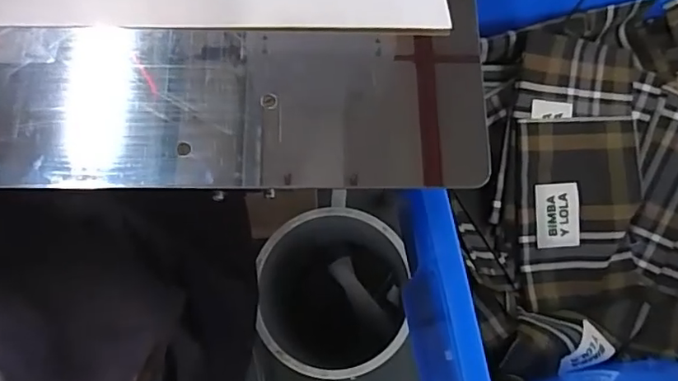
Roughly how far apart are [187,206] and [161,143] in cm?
18.4

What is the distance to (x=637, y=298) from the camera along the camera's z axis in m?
0.528

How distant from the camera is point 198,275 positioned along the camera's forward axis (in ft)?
1.606

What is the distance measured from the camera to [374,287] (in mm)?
1056

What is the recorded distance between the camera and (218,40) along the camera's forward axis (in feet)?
1.053

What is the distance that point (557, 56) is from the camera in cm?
50.7

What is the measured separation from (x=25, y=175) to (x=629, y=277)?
1.682ft

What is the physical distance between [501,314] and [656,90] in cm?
26.8

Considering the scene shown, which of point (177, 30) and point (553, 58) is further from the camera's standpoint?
point (553, 58)

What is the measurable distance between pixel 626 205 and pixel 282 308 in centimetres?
63.9

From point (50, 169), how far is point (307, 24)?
0.165 m

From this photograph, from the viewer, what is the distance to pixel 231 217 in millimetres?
498

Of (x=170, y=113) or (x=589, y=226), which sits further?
(x=589, y=226)

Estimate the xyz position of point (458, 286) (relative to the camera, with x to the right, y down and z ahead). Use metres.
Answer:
(0.079, 0.063, 0.358)

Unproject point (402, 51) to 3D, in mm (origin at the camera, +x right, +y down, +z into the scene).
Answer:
(53, -116, 457)

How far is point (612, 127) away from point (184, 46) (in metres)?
0.405

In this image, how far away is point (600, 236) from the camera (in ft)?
1.681

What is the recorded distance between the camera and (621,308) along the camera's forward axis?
1.721ft

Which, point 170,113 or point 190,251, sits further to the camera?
point 190,251

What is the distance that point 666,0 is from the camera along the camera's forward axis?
530mm

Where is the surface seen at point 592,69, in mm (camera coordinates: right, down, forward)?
(241, -115, 519)
